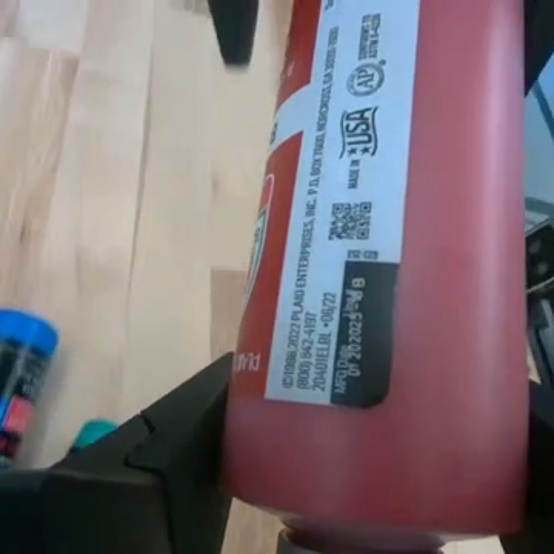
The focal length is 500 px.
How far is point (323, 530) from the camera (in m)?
0.068
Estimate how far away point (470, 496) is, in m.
0.063
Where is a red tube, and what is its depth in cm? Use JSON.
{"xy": [382, 459], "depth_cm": 6.3}
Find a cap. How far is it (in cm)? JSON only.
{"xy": [16, 325], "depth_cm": 20.3}
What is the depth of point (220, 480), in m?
0.076
